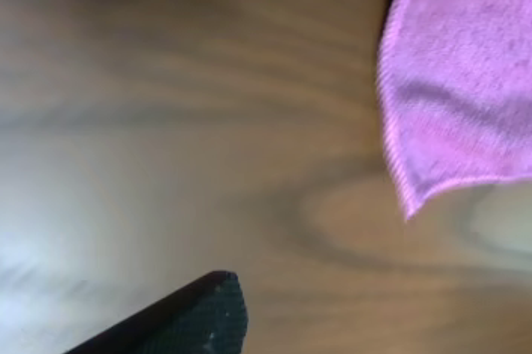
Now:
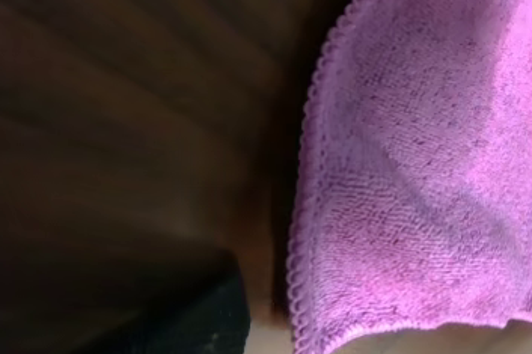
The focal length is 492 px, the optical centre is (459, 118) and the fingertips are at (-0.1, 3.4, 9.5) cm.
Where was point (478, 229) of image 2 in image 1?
[528, 118]
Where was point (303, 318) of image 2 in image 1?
[406, 176]
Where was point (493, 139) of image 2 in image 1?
out of view
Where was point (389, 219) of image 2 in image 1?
[444, 121]
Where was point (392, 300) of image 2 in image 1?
[473, 164]
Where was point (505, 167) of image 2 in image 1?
out of view
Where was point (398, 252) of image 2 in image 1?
[458, 138]
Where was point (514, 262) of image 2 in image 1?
out of view
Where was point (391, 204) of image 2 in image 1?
[443, 113]
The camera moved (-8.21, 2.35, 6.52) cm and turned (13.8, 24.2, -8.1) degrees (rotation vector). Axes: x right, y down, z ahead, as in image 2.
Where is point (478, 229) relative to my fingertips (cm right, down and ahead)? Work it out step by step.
Match in image 1: (528, 118)
Lens distortion: small
With the camera's turn undone = (528, 118) rotated by (-13.8, -24.2, 8.1) degrees = (305, 237)
Disparity in x = 305 - 478 = -173 px
Pixels from centre = 305 - 459 = -154 px
Depth = (focal length * move right - pixels from centre * move ahead) / disparity = (492 * (-8.21) - (-154) * 6.52) / (-173) = (-4039.32 - (-1004.08)) / (-173) = -3035.24 / (-173) = 17.5 cm
Right of the camera = (x - centre x) * depth / focal length = (478 - 459) * 17.5 / 492 = 0.7 cm
Down from the camera = (y - centre y) * depth / focal length = (229 - 118) * 17.5 / 492 = 3.9 cm
Offset = (right, down, depth) - fingertips = (0.7, 3.9, 17.5) - (-0.1, 3.4, 9.5) = (0.8, 0.5, 8.0) cm
Between the fingers? no
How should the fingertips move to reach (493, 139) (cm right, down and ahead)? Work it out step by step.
Match in image 1: out of view, so can't triangulate
Estimated depth ≈ 16.8 cm
Right of the camera = (x - centre x) * depth / focal length = (493 - 459) * 16.8 / 492 = 1.2 cm
Down from the camera = (y - centre y) * depth / focal length = (139 - 118) * 16.8 / 492 = 0.7 cm
Offset = (right, down, depth) - fingertips = (1.2, 0.7, 16.8) - (-0.1, 3.4, 9.5) = (1.3, -2.7, 7.3) cm
Between the fingers? no
